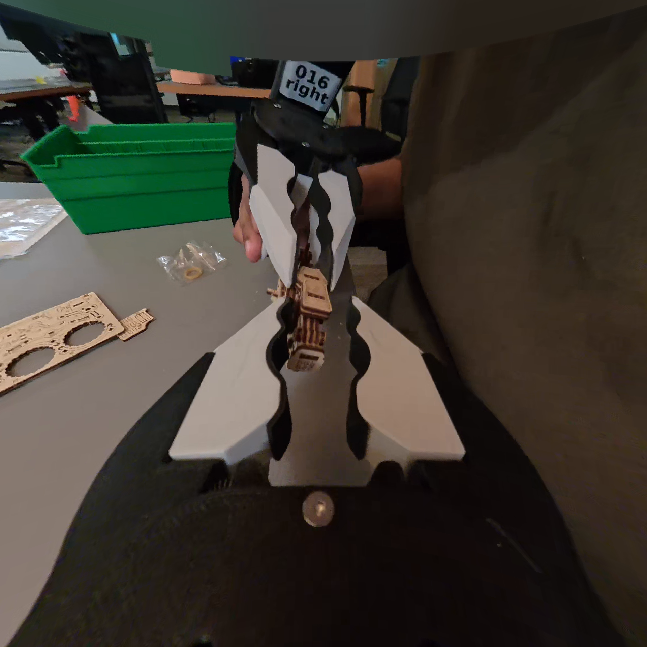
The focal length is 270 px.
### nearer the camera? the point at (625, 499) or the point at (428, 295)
The point at (625, 499).

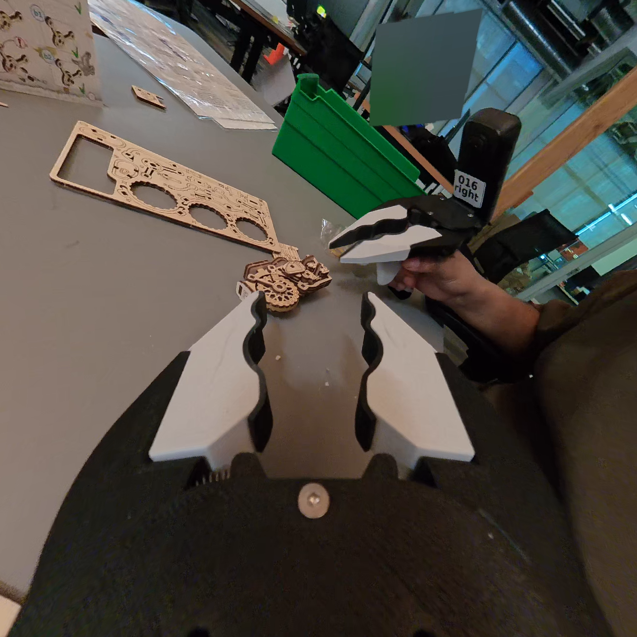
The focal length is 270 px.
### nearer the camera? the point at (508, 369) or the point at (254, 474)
The point at (254, 474).

